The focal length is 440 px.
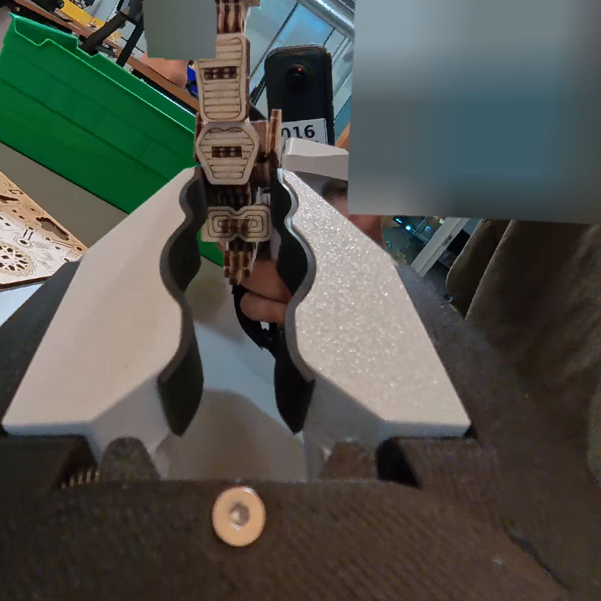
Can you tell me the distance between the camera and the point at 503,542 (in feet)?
0.19

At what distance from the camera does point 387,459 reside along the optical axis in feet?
0.23

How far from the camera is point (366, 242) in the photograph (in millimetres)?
102

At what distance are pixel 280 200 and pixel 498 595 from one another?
94 mm

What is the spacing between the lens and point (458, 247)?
15.694ft

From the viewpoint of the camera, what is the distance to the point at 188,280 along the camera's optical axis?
0.10 meters

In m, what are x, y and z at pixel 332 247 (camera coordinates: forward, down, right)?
(0.100, -0.013, 0.007)

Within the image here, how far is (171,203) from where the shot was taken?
0.11 metres

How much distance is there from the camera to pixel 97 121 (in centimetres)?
34.7

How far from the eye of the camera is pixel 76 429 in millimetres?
64

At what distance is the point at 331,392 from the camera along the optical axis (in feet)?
0.24

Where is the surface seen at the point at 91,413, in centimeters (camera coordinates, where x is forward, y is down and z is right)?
(6.6, 1.6, -3.1)

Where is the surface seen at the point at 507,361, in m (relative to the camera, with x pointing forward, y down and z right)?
(0.273, 0.029, 0.113)

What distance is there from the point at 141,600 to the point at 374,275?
0.07 m

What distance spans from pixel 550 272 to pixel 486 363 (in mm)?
226

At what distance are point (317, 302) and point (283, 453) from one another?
7.74 inches
